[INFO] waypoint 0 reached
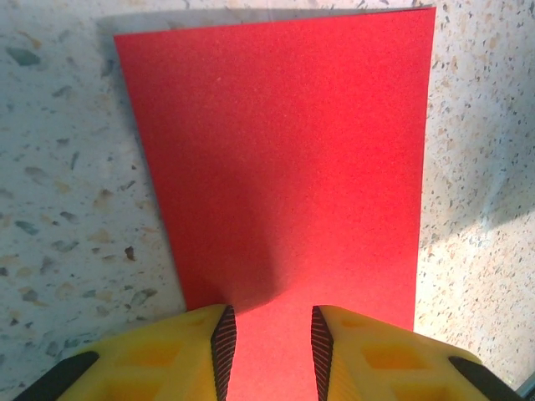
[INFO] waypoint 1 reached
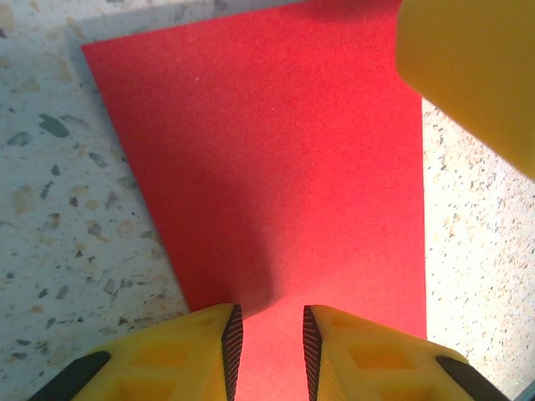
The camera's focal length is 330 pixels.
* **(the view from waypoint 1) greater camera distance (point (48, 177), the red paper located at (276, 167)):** The red paper located at (276, 167)
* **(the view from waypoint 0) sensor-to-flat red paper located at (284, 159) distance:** 0.087 meters
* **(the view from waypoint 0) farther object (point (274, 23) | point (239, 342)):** Point (239, 342)
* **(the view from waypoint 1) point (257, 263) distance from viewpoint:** 0.093 meters
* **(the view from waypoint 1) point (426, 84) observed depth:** 0.060 meters
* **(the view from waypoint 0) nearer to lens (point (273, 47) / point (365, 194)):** Point (273, 47)
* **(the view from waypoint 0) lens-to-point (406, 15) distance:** 0.096 meters
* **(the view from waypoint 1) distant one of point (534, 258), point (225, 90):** Point (534, 258)
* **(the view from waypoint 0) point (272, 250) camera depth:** 0.095 meters
